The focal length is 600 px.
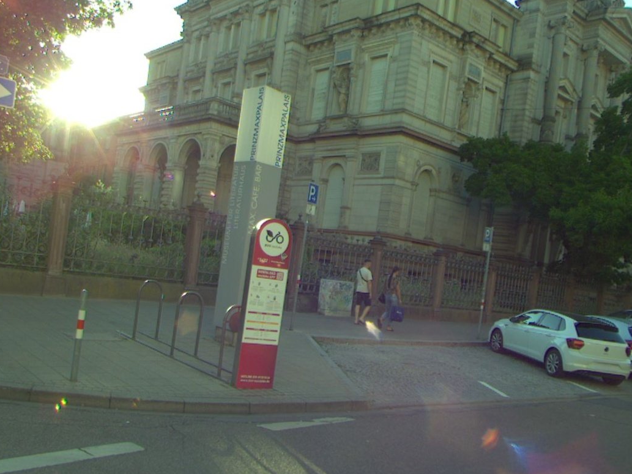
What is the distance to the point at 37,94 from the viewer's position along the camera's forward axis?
14512 mm

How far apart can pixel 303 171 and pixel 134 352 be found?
85.1ft

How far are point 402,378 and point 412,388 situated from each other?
71 cm

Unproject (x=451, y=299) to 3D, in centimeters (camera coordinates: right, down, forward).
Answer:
(490, 224, 2244)

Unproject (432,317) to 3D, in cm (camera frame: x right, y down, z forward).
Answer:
(405, 273, 2145)

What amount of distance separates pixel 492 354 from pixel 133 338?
10.6m

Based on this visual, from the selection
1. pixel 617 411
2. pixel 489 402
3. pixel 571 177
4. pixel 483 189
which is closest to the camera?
pixel 489 402

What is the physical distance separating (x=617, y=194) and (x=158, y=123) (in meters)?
24.6

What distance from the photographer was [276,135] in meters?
10.4

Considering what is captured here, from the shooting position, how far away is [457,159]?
106 ft

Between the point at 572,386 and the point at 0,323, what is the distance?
11.7m

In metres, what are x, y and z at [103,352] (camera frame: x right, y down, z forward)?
(-3.02, 1.58, 8.30)

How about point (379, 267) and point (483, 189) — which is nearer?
point (379, 267)

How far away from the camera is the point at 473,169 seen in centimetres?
3318

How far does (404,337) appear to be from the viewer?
53.1ft

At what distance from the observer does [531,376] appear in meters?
14.0

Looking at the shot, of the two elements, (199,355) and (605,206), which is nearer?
(199,355)

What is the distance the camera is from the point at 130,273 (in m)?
13.8

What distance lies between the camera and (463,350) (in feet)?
53.9

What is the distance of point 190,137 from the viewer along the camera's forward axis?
33048 mm

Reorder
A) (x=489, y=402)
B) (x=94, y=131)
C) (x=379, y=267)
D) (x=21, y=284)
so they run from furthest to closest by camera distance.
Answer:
(x=94, y=131) > (x=379, y=267) > (x=21, y=284) > (x=489, y=402)

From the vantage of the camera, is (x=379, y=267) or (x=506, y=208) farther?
(x=506, y=208)

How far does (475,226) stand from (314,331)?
22.0 metres
